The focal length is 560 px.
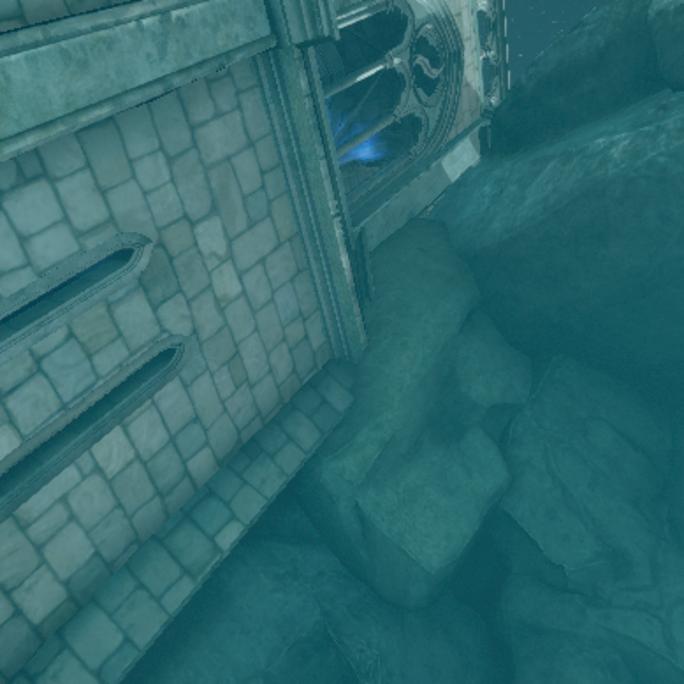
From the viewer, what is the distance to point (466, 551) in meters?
6.12

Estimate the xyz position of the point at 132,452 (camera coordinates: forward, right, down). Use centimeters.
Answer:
(453, -175, 91)

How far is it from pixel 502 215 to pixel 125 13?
218 inches

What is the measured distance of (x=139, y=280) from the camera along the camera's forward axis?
432 centimetres

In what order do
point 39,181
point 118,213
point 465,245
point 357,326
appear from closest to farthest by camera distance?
point 39,181 < point 118,213 < point 357,326 < point 465,245

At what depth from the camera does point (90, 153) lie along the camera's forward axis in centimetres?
377

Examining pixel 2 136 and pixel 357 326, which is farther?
pixel 357 326

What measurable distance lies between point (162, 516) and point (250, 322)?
6.39 ft

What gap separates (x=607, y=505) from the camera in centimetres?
663

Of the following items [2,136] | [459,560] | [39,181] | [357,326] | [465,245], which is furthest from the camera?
[465,245]

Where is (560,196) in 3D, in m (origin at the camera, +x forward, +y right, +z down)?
(6.66, 2.42, -1.67)

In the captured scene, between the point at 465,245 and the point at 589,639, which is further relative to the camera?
the point at 465,245

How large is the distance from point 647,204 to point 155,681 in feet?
21.4

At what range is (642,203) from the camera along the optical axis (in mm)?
5796

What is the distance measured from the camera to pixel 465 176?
31.0 ft

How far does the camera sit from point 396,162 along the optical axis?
9170 millimetres

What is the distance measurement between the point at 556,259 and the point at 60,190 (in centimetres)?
533

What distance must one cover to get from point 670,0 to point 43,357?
7.09 meters

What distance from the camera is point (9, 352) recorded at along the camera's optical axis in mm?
3532

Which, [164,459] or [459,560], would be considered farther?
[459,560]

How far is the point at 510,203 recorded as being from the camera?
7559mm

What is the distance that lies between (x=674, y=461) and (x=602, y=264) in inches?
101

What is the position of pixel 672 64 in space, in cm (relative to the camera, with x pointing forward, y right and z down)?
(611, 334, -287)
